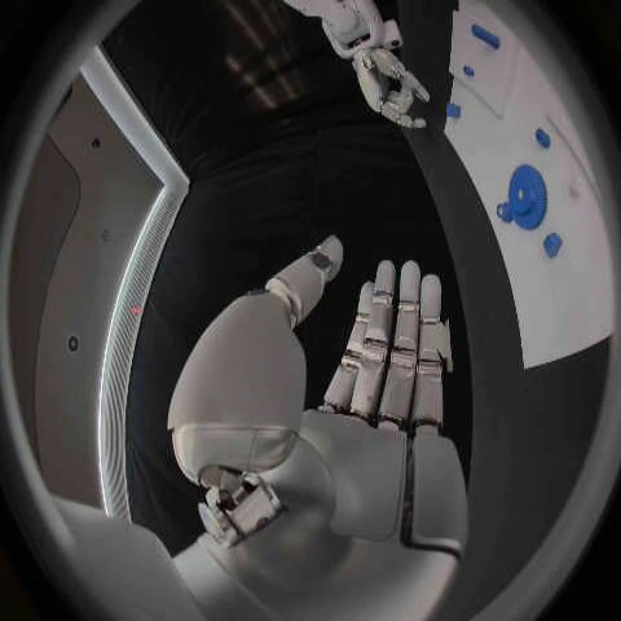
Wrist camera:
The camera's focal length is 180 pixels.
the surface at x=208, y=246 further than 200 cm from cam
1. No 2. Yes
1.
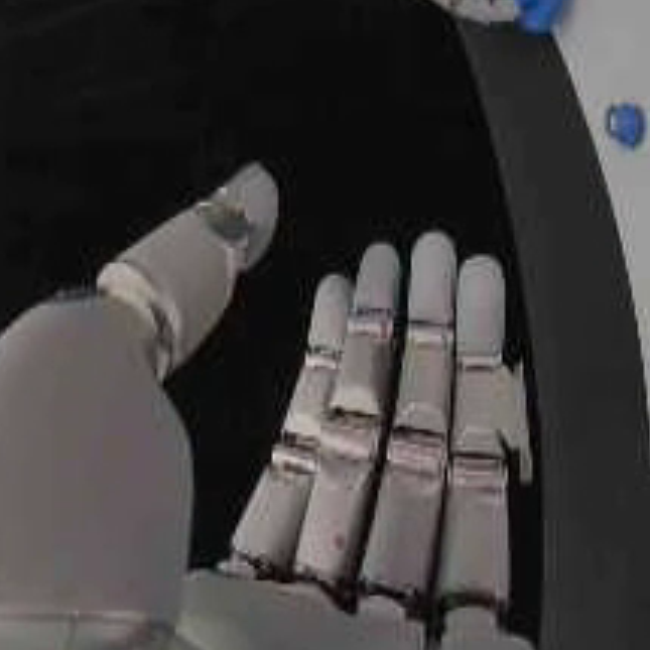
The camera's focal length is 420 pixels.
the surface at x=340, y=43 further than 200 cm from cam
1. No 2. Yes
1.
